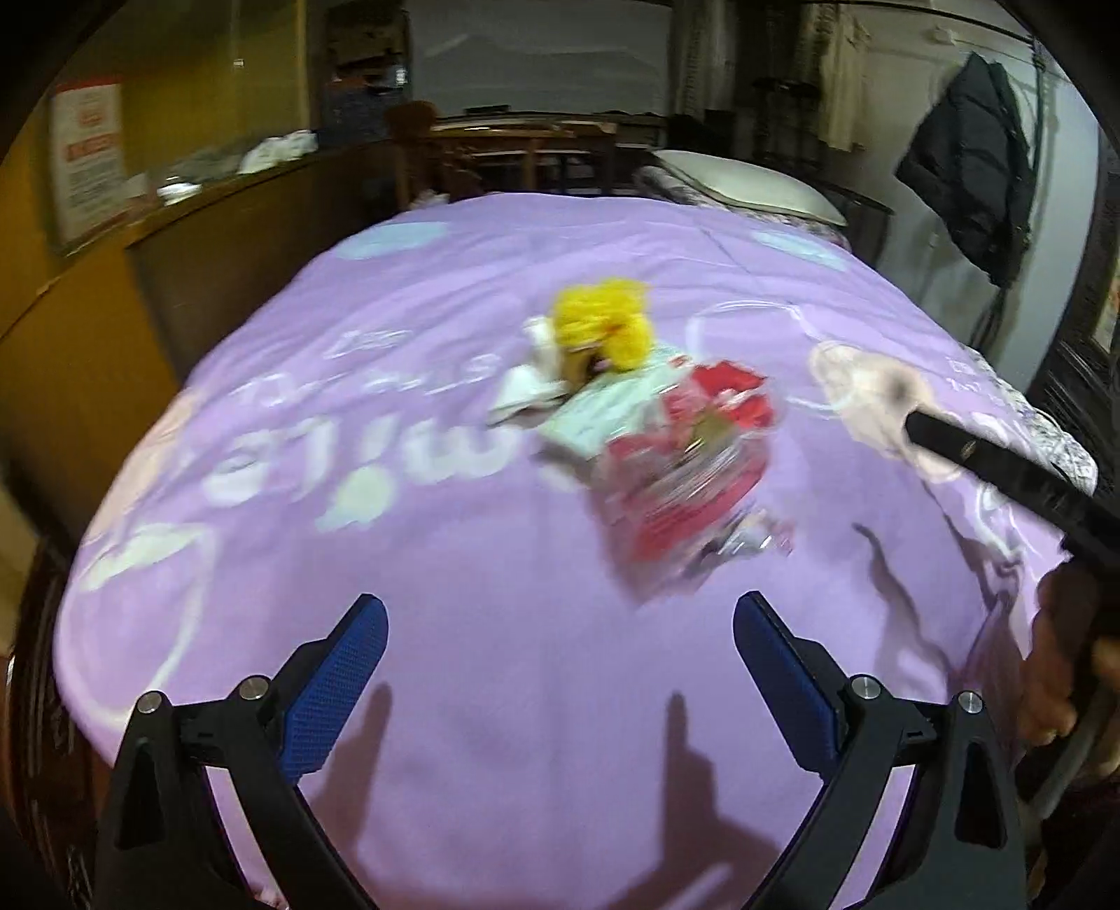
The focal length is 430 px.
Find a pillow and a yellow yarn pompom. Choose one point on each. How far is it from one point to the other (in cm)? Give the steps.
Pillow: at (740, 185), depth ≈ 107.4 cm
Yellow yarn pompom: at (604, 317), depth ≈ 20.7 cm
Difference in the image plane ≈ 102.4 cm
Depth difference = 107.4 - 20.7 = 86.7 cm
Straight-line distance = √(difference in the image plane² + depth difference²) = √(102.4² + 86.7²) = 134.2 cm
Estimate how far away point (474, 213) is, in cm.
56.0
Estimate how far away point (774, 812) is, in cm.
10.1
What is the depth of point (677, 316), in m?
0.305
